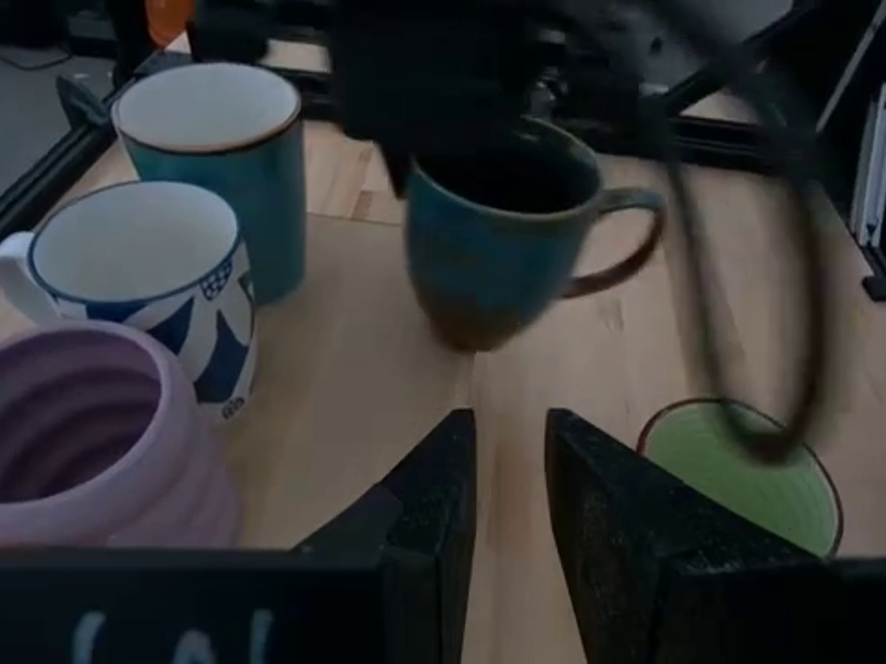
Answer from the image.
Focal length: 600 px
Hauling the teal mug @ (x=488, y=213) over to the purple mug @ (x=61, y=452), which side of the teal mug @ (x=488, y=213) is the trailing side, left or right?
right
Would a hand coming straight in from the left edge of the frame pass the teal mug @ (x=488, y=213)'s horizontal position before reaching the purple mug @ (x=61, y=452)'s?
no
